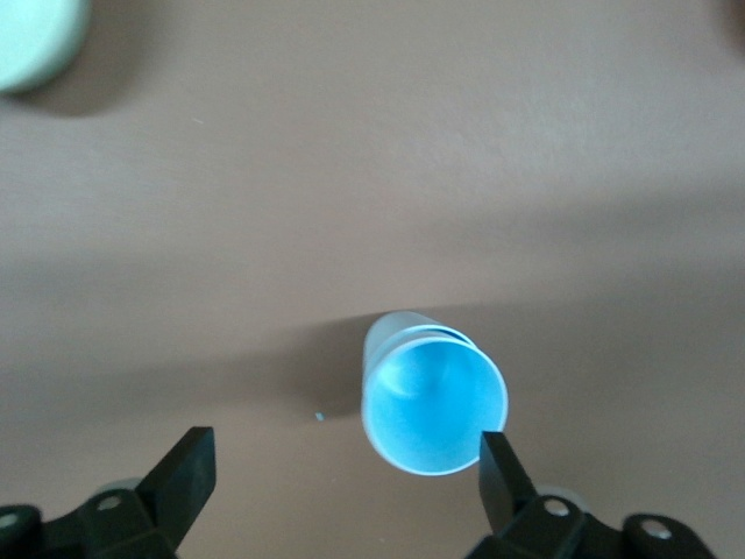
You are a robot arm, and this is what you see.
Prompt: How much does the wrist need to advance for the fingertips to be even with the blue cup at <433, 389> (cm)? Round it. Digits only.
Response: 16

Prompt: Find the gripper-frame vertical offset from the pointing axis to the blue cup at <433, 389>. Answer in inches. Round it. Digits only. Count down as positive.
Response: 1

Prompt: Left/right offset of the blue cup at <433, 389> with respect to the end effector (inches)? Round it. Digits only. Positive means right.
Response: 2

